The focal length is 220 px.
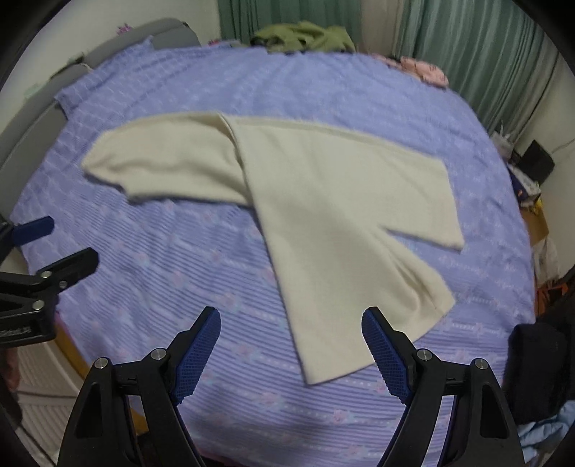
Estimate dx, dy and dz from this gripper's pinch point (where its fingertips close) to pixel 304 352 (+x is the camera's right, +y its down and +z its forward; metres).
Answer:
(0.014, 0.088, 0.108)

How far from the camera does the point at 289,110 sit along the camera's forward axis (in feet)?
1.481

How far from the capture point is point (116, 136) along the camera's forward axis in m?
0.432

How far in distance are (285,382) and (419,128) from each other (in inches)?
25.35

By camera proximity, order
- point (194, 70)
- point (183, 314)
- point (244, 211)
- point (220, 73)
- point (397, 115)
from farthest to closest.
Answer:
point (194, 70) → point (220, 73) → point (397, 115) → point (244, 211) → point (183, 314)

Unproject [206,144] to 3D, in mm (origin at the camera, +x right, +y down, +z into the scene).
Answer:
(-171, -206, 390)

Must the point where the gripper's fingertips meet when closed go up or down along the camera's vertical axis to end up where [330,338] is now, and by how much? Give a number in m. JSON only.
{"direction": "down", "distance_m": 0.073}

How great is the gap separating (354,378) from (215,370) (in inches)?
6.72

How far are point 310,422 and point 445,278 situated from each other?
0.282 meters

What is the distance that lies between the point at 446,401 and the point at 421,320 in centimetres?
13.8

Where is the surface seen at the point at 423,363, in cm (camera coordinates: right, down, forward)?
(5.2, 4.6, 6.7)

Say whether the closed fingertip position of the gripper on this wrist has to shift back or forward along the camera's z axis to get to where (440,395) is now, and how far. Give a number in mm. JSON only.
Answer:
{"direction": "back", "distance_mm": 80}

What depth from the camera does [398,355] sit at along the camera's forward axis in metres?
0.075

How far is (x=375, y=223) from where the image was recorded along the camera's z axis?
31.8 centimetres

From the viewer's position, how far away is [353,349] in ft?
0.781

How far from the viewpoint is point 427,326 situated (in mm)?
245

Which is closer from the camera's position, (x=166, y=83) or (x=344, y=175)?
(x=344, y=175)

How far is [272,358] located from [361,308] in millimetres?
126

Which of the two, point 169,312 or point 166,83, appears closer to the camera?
point 169,312

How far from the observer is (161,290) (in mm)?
272

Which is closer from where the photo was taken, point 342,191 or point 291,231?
point 291,231

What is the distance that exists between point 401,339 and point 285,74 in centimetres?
78.4

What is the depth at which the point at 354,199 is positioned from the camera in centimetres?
33.5

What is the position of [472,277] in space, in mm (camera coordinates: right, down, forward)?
(313, 53, 283)

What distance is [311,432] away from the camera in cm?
19.4

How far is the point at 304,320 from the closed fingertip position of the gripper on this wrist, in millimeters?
138

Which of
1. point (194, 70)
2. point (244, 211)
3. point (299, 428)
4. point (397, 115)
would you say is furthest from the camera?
point (194, 70)
